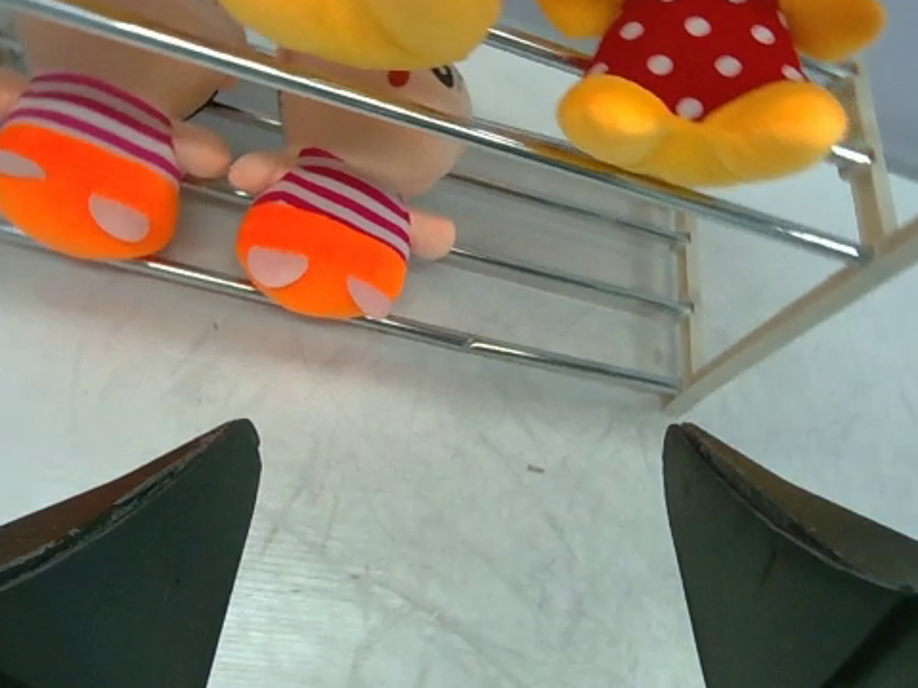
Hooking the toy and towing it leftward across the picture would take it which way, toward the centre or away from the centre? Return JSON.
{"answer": "toward the centre"}
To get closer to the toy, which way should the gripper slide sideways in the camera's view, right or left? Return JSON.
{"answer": "right"}
